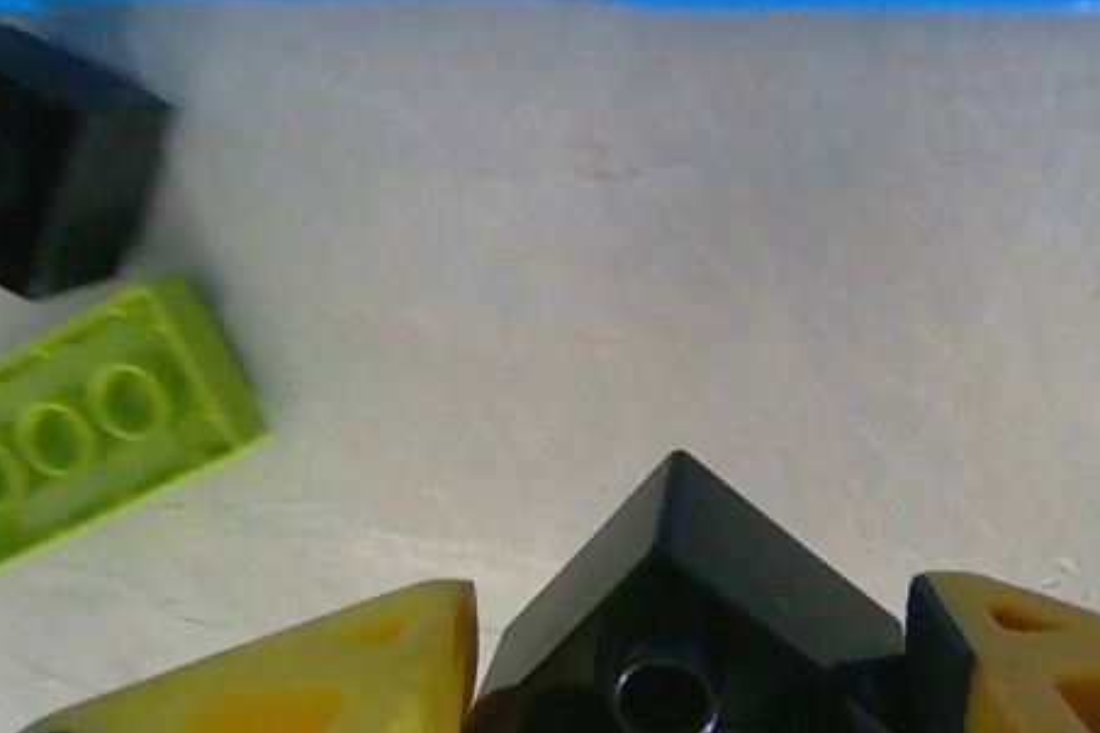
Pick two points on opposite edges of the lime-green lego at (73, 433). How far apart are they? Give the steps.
Actual size ≈ 3.0 cm
Edge pixels: (29, 345), (111, 509)
Size in pixels = sqrt((111 - 29)^2 + (509 - 345)^2) = 183 px
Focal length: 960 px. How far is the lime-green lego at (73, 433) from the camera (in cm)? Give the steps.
Depth = focal length * actual size / size in pixels = 960 * 3.0 / 183 = 15.7 cm
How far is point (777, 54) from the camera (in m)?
0.144
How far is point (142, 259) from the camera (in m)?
0.164
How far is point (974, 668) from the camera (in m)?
0.071
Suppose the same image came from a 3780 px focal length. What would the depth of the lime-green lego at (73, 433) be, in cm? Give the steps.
Depth = focal length * actual size / size in pixels = 3780 * 3.0 / 183 = 62.0 cm
